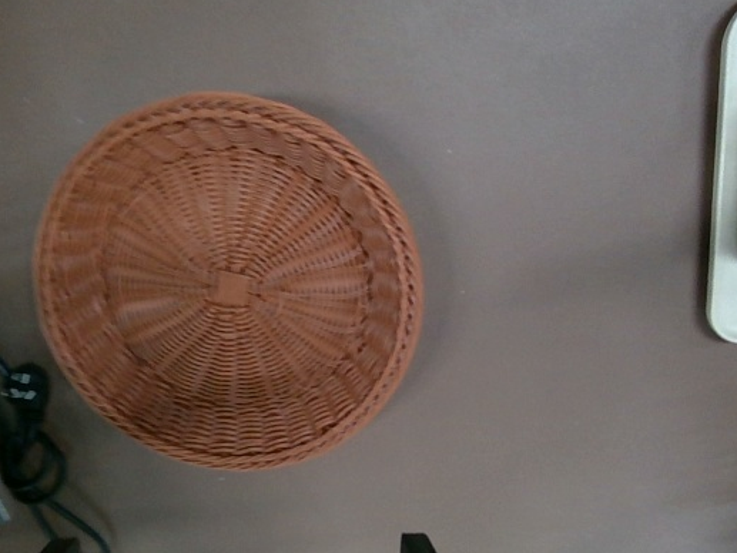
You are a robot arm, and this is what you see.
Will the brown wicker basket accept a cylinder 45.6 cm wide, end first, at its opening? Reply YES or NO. NO
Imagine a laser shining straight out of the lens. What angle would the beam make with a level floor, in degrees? 77°
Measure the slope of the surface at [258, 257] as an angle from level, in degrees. 2°
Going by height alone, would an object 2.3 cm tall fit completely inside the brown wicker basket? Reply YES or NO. YES
